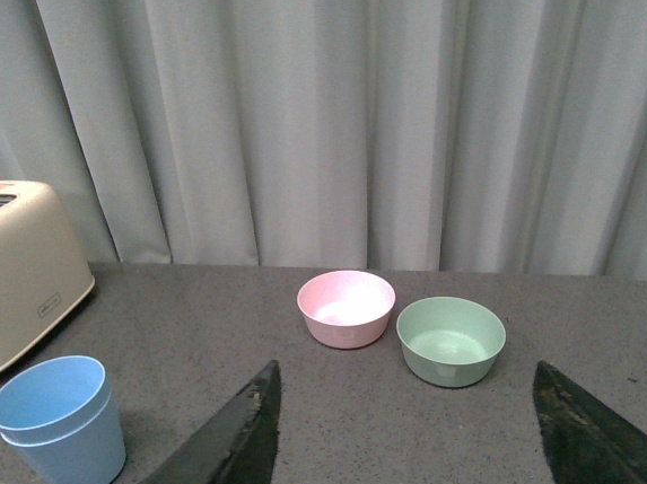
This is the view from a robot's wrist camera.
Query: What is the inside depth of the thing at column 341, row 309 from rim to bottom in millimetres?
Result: 46 millimetres.
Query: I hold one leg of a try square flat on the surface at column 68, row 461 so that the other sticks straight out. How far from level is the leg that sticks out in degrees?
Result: 7 deg.
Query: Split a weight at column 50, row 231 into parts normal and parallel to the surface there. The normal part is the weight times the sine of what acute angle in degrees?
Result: 2 deg.
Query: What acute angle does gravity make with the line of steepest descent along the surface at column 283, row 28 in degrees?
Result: 3 deg.
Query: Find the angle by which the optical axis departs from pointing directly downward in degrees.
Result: 64 deg.
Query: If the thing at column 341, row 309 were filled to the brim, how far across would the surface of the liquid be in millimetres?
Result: 116 millimetres.
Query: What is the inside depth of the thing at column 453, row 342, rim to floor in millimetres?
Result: 45 millimetres.
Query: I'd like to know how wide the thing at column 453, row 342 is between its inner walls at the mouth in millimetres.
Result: 111 millimetres.
